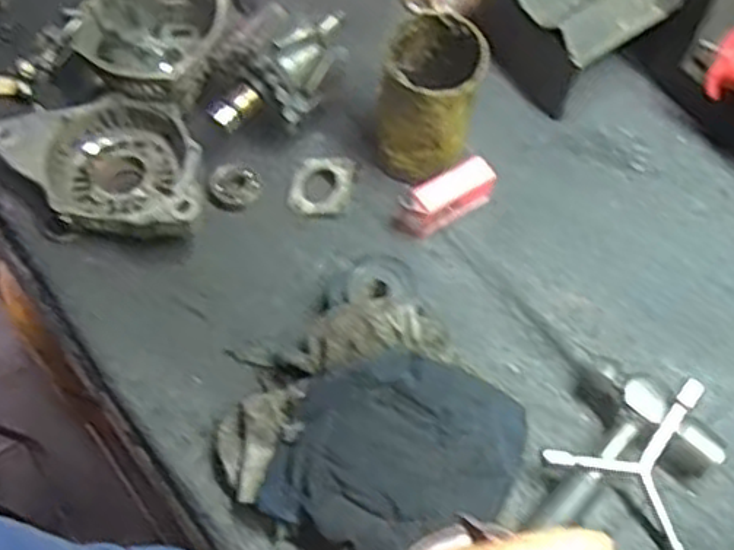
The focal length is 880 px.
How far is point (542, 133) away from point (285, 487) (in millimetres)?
375

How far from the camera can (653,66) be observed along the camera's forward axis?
776 millimetres

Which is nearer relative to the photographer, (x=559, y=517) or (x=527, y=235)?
(x=559, y=517)

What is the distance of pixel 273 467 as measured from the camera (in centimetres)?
58.1

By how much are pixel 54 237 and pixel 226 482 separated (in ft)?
0.823

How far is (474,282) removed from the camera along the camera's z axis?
0.698m

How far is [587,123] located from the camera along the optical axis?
0.769 m

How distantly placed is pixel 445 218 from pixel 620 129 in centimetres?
18.4

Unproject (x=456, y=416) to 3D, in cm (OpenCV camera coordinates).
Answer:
(5.9, 9.4, 58.3)

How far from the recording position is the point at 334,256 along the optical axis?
2.308 ft

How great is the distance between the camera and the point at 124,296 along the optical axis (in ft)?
2.214

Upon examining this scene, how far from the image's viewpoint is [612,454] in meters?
0.614

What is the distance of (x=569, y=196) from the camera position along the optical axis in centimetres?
73.6

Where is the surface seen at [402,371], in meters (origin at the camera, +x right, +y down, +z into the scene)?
(0.023, 0.062, 0.568)

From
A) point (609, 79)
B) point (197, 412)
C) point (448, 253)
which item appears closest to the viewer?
point (197, 412)

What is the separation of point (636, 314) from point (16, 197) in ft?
1.631

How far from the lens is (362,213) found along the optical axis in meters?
0.715

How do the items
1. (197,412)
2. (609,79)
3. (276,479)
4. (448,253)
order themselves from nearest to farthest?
(276,479)
(197,412)
(448,253)
(609,79)

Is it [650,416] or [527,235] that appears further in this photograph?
[527,235]

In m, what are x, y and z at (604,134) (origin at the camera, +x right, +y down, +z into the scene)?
(0.200, -0.117, 0.767)

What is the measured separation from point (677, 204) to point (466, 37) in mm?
226

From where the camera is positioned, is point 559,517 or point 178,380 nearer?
point 559,517

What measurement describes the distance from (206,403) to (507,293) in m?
0.247
